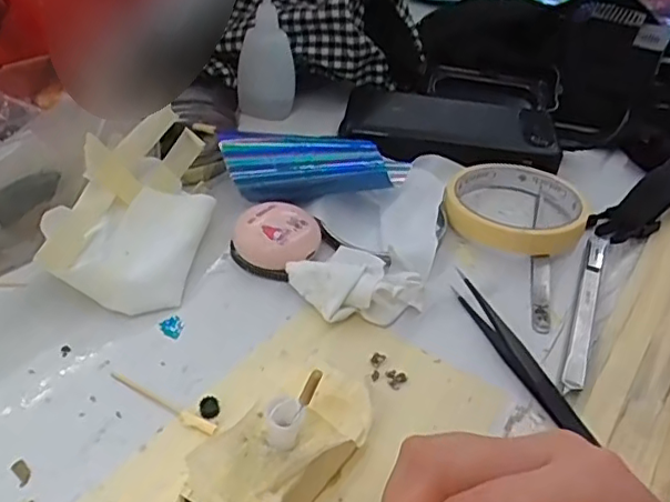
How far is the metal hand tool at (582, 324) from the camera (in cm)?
34.9
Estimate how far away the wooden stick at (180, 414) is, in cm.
28.3
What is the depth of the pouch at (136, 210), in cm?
34.3
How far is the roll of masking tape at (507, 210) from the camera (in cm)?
40.6
